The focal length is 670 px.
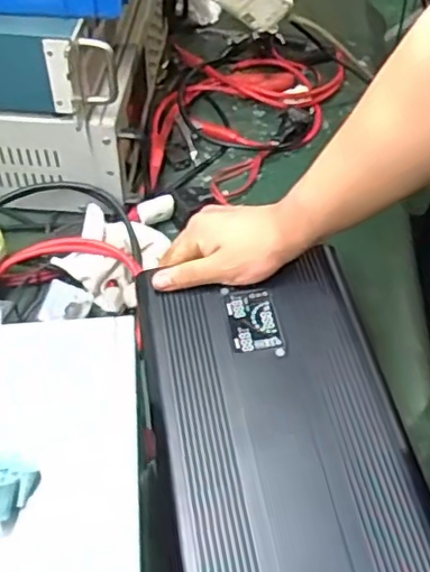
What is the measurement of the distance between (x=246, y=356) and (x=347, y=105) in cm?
53.8

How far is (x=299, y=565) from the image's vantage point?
435 millimetres

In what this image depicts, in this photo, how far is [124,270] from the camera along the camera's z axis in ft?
2.339

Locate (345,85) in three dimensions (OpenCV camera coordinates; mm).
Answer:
(188, -289, 943)

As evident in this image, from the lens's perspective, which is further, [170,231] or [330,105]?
[330,105]

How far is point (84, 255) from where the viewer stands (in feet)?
2.288

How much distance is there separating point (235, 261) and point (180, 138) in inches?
14.80

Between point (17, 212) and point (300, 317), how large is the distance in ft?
1.321

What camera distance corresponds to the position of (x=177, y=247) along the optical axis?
600 millimetres

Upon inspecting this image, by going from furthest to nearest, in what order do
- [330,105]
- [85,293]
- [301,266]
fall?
[330,105]
[85,293]
[301,266]

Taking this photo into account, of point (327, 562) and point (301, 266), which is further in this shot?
point (301, 266)

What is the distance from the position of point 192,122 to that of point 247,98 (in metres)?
0.106

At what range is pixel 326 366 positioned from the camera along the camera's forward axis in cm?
52.6

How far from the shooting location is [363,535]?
446 mm

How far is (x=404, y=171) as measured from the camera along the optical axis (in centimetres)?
45.9

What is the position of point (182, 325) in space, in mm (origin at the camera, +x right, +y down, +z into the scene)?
(-27, 32, 553)

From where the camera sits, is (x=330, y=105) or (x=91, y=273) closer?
(x=91, y=273)

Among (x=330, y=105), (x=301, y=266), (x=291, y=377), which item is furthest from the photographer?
(x=330, y=105)

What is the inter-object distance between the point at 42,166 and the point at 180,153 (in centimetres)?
18.8

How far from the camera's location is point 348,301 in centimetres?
57.4

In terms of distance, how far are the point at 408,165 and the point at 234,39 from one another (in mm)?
625

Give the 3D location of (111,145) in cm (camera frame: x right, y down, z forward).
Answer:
(-11.1, -15.2, 70.5)

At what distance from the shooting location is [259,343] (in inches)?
21.30
